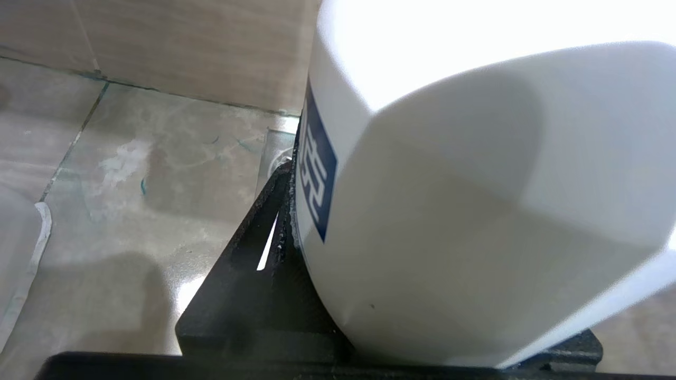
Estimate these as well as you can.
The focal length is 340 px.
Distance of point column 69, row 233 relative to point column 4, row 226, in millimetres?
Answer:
46 millimetres.
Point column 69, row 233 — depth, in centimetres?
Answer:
26.7 centimetres.
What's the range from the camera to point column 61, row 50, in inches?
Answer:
12.7 inches.
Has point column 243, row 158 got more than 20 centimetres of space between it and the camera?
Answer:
Yes.
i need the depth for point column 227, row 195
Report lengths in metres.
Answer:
0.322 metres.
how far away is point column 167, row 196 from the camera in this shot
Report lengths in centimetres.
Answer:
30.5 centimetres.
